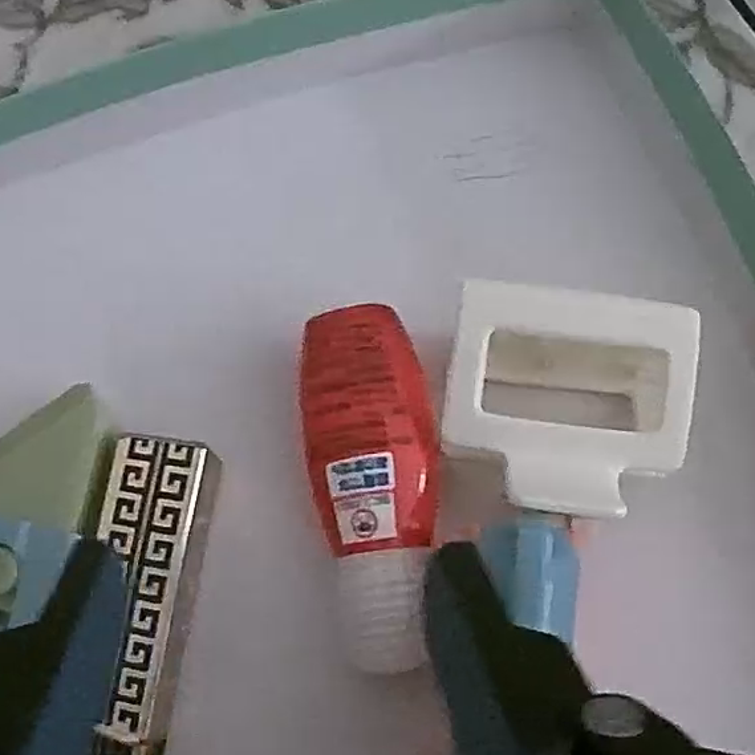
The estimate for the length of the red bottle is 76 mm.
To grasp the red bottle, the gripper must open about 25 mm.
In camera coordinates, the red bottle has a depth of 159 mm.
